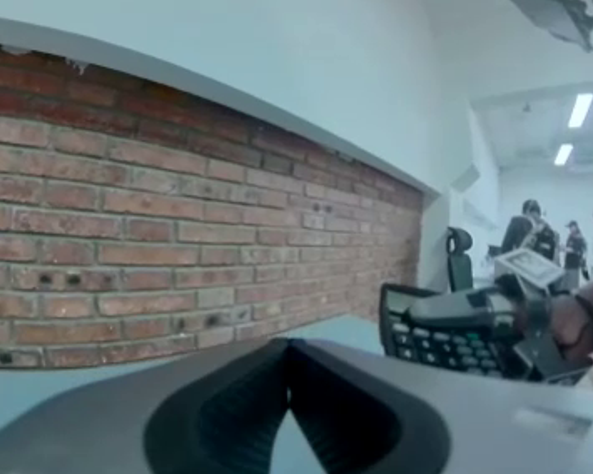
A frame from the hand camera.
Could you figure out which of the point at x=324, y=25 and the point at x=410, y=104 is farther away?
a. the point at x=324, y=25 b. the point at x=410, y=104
b
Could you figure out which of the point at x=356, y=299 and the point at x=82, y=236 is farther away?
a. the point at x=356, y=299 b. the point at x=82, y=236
a
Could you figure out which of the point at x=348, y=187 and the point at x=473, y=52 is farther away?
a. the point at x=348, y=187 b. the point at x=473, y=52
b
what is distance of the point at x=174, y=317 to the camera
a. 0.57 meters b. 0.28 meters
a
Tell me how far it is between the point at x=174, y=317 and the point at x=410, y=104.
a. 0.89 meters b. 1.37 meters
b
